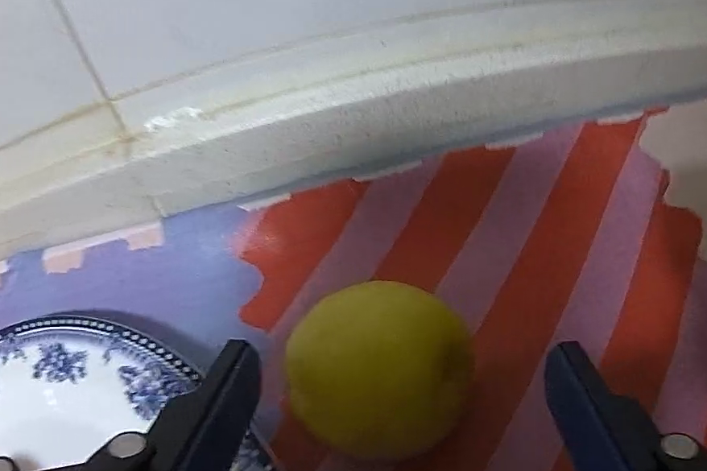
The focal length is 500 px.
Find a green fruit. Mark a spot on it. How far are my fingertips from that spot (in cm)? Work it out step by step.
Where the fingertips would meet: at (400, 349), depth: about 13.1 cm
Green fruit: at (378, 357), depth: about 11.1 cm
Ahead = object depth - fingertip depth = 11.1 - 13.1 = -2.0 cm
Right of the fingertips: about -0.5 cm
Down from the fingertips: about -0.3 cm
Distance = sqrt(ahead^2 + right^2 + down^2) = sqrt((-2.0)^2 + (-0.5)^2 + (-0.3)^2) = 2.1 cm
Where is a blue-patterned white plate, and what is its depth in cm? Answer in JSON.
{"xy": [47, 390], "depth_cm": 14.5}
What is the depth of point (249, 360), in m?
0.105
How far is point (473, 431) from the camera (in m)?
0.139
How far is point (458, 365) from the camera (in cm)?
12.1
